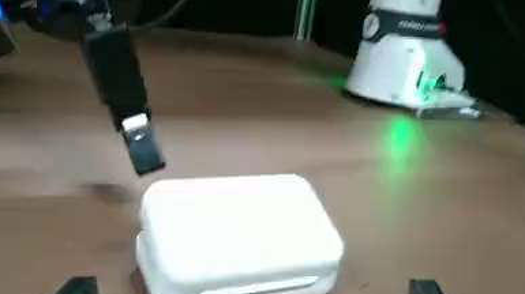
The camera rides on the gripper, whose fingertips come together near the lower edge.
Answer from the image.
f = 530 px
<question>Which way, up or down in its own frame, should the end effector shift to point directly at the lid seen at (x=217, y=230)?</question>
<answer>In the end effector's frame, the vertical direction toward the lid seen at (x=217, y=230) is down.</answer>
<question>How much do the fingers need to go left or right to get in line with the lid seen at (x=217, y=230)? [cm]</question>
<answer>Roughly 3.0 cm to the left for the lid seen at (x=217, y=230).</answer>
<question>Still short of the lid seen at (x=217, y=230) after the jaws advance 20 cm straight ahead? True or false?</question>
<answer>False</answer>
